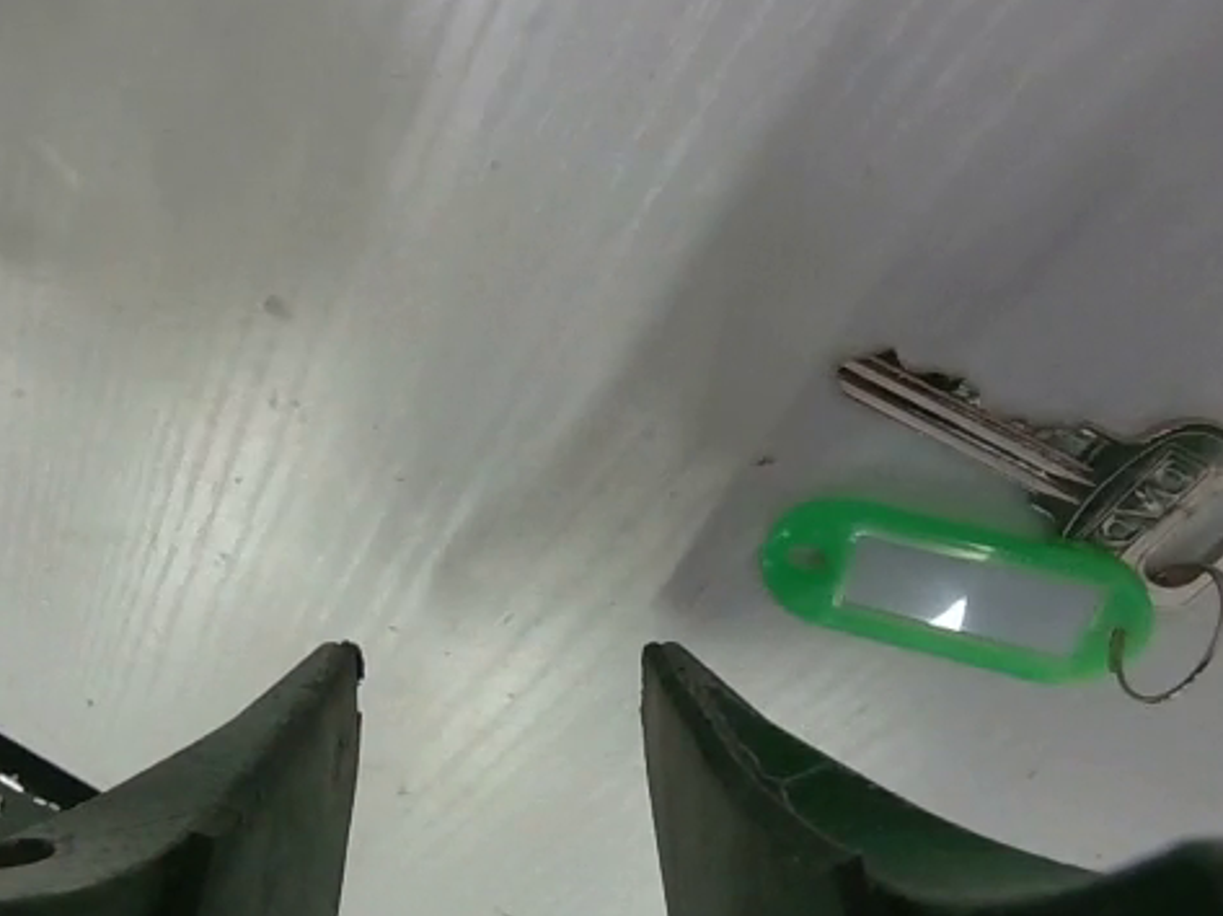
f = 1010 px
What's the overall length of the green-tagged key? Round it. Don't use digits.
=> five centimetres
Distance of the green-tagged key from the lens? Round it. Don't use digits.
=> thirteen centimetres
